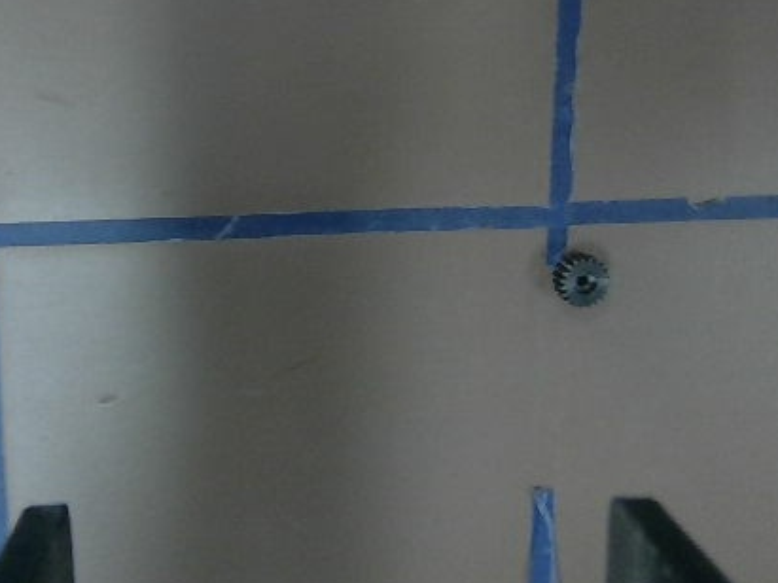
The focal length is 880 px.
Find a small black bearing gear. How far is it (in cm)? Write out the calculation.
Location: (578, 275)
Edge pixels: (553, 278), (608, 278)
Apparent span = 608 - 553 = 55 px
True span: about 2.3 cm
Distance from the camera = focal length * true span / apparent span = 880 * 2.3 / 55 = 36.8 cm
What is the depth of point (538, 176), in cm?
35.6
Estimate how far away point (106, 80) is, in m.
0.342
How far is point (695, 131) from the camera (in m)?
0.356
